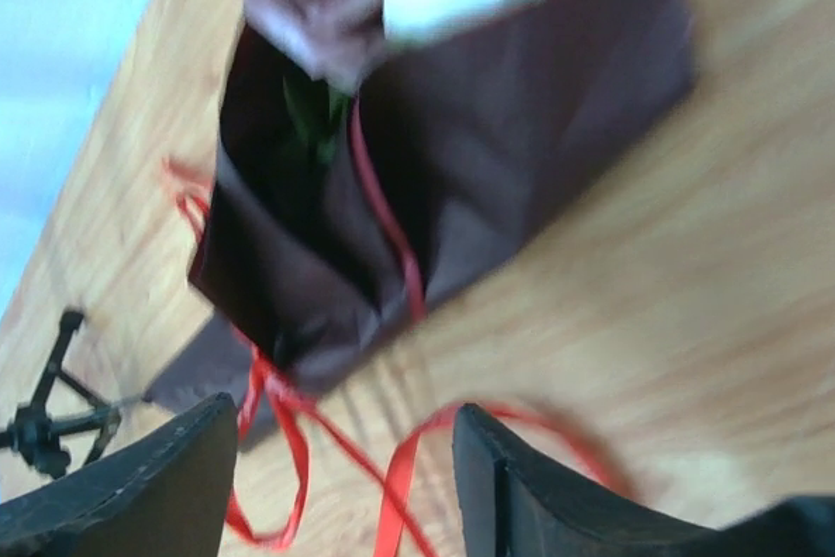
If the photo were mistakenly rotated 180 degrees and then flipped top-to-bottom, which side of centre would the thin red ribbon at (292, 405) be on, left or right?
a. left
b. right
b. right
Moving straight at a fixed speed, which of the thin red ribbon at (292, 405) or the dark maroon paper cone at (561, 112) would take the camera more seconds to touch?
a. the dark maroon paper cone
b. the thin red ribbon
b. the thin red ribbon
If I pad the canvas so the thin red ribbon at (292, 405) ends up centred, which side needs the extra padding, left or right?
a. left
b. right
a. left
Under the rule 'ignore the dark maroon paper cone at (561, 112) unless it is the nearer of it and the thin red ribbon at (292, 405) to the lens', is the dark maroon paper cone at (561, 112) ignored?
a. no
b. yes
a. no
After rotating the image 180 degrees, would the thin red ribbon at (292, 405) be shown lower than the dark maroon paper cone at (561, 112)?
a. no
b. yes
a. no
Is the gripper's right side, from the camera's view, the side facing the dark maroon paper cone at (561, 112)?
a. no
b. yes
b. yes
